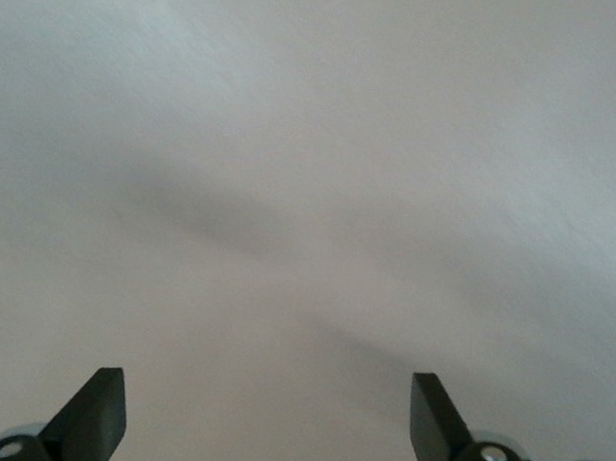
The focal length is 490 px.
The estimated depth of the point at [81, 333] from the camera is 0.311 m.
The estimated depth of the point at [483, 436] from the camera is 0.301 m.
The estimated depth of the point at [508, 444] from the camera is 0.301 m.
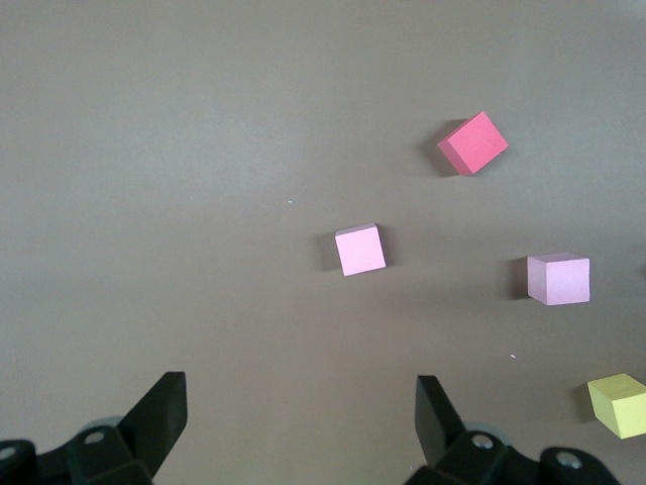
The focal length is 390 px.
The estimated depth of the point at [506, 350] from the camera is 0.631 m.
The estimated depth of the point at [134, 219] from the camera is 0.627 m.
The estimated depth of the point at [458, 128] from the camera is 0.541 m.
